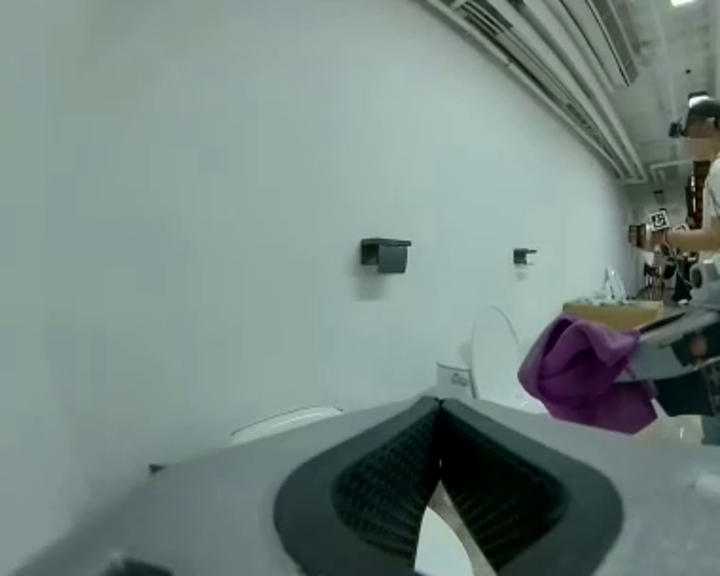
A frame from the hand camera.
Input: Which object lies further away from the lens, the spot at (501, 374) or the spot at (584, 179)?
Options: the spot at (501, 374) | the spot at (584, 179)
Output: the spot at (584, 179)
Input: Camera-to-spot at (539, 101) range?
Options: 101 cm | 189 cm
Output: 189 cm
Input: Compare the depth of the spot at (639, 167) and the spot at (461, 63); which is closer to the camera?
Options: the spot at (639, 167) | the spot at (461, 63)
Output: the spot at (461, 63)
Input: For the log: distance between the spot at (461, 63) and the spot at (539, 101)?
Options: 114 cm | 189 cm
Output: 114 cm
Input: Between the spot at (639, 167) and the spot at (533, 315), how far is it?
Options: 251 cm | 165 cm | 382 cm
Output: 382 cm
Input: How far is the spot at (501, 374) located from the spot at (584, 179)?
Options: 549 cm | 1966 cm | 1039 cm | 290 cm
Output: 290 cm
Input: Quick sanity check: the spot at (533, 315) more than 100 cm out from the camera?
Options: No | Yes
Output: Yes
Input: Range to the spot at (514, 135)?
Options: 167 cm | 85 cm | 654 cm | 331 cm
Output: 167 cm
